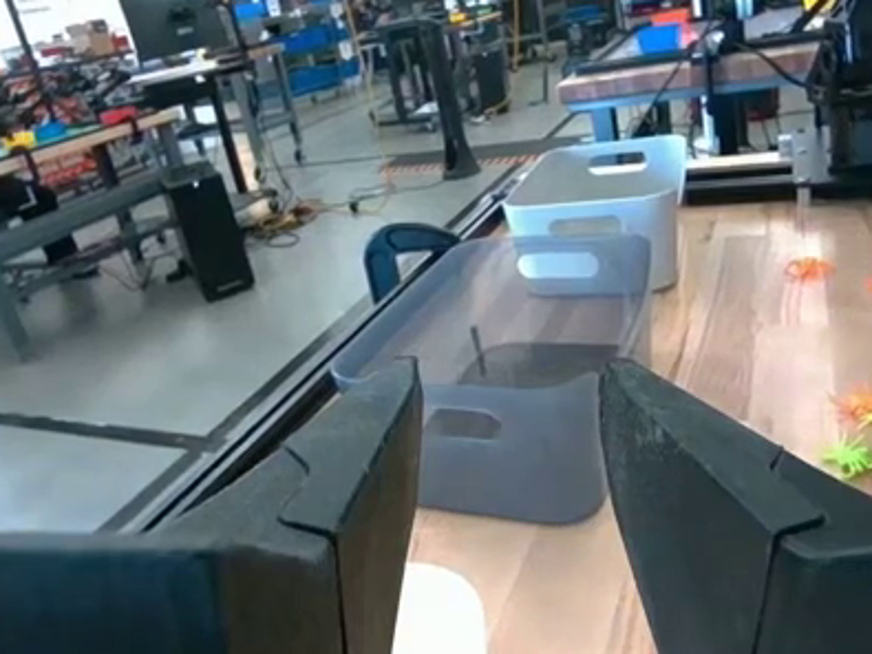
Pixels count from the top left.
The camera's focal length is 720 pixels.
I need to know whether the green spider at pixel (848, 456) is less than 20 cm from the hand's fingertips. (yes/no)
no
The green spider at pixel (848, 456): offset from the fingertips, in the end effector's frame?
18.4 cm right; 15.0 cm down; 20.3 cm forward
